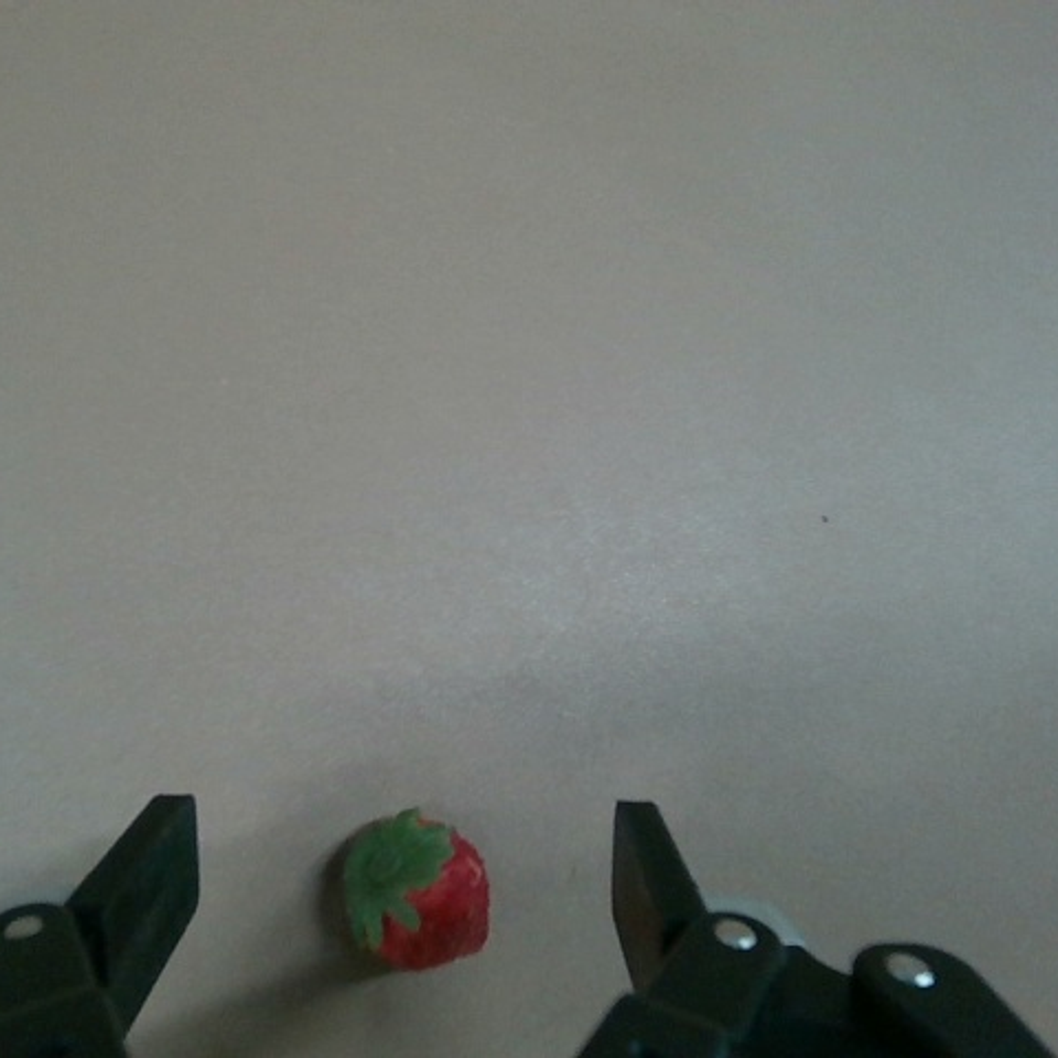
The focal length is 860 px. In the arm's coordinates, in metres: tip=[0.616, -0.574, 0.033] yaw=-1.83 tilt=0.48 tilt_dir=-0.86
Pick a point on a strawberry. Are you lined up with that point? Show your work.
Strawberry: at (415, 876)
Going straight down, the gripper lands at: (388, 856)
Offset right in the picture ≈ 0.004 m
Offset up in the picture ≈ -0.003 m
Picture right, in the arm's axes = (cos(yaw), sin(yaw)) = (cos(-1.83), sin(-1.83)) = (-0.256, -0.967)
Picture up, in the arm's axes = (-sin(yaw), cos(yaw)) = (0.967, -0.256)
Move = offset right × picture right + offset up × picture up = 0.004 × (-0.256, -0.967) + (-0.003) × (0.967, -0.256) = (-0.004, -0.003) m
Target = tip + move = (0.616, -0.574) + (-0.004, -0.003) = (0.612, -0.577) m
Length of the move = √((-0.004)² + (-0.003)²) = 0.005 m
Lined up (within 0.02 m)? 0.005 < 0.02, so yes
